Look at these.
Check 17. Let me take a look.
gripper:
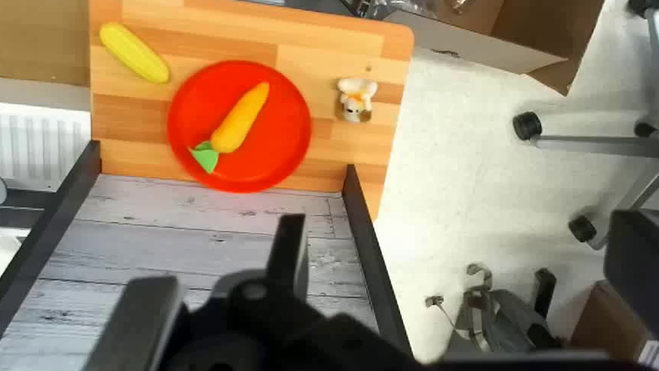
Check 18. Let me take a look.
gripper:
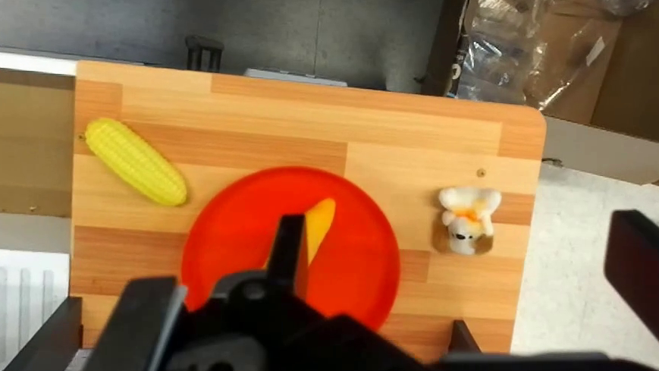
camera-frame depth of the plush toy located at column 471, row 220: 44.2 cm
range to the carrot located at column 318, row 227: 45.2 cm
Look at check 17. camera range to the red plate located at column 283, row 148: 74.7 cm
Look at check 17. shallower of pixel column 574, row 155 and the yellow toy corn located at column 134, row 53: the yellow toy corn located at column 134, row 53
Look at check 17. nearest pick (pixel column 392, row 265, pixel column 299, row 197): pixel column 299, row 197
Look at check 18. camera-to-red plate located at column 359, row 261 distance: 48.0 cm
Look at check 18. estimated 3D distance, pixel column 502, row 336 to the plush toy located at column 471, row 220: 12.9 cm
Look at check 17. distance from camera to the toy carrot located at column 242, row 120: 69.0 cm
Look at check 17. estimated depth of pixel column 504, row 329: 143.0 cm
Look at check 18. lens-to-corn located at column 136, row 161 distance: 43.6 cm
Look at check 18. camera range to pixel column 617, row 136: 67.9 cm
